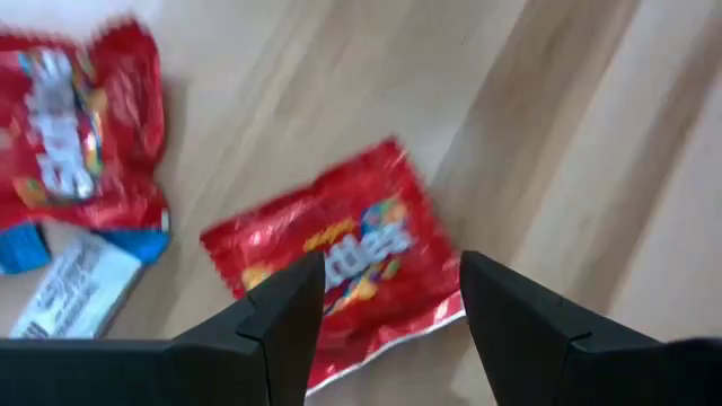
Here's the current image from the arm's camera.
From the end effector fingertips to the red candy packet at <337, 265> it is 3.2 cm.
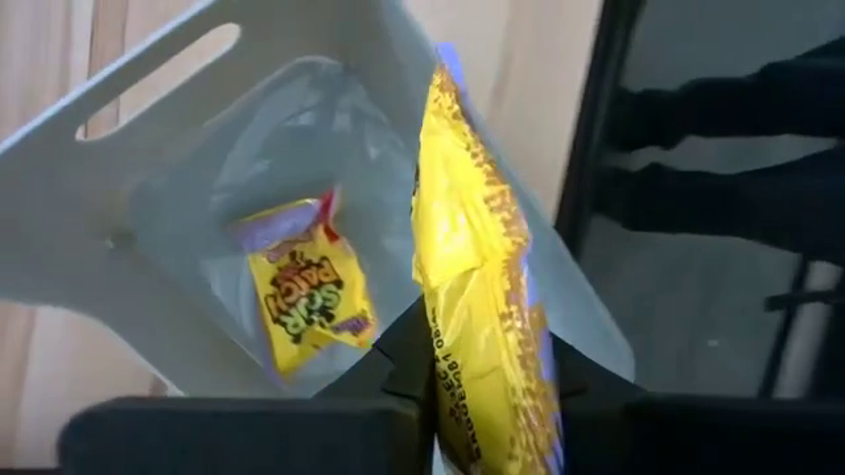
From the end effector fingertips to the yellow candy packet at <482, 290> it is 4.8 cm.
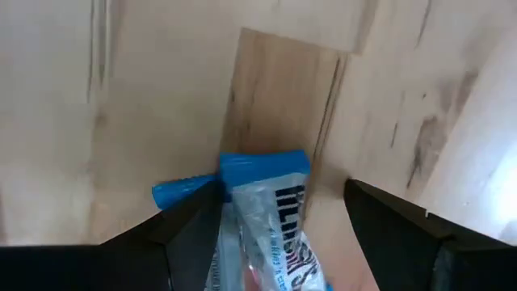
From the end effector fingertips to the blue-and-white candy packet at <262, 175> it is 2.3 cm.
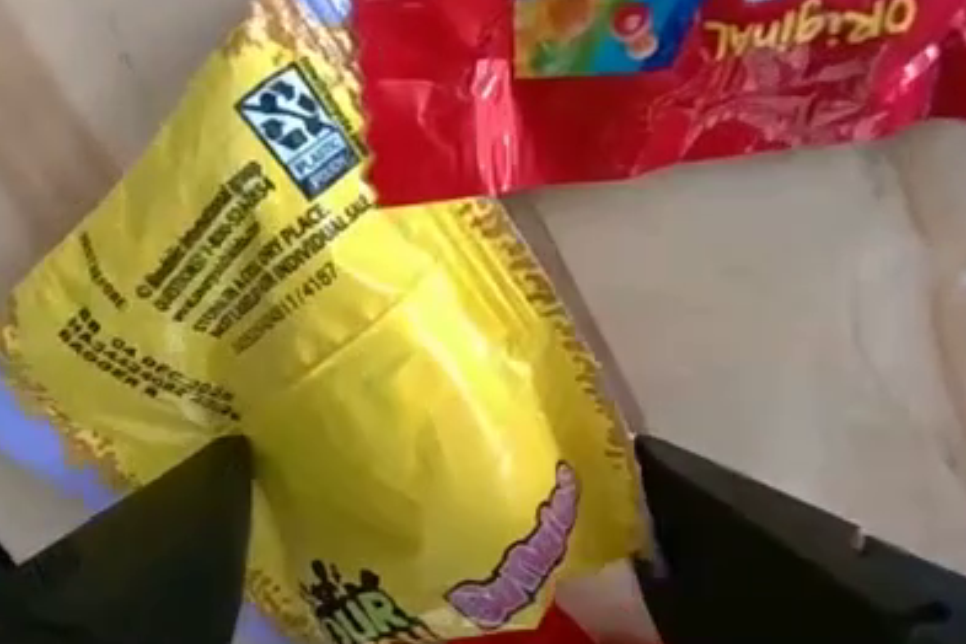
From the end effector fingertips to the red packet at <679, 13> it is 6.2 cm.
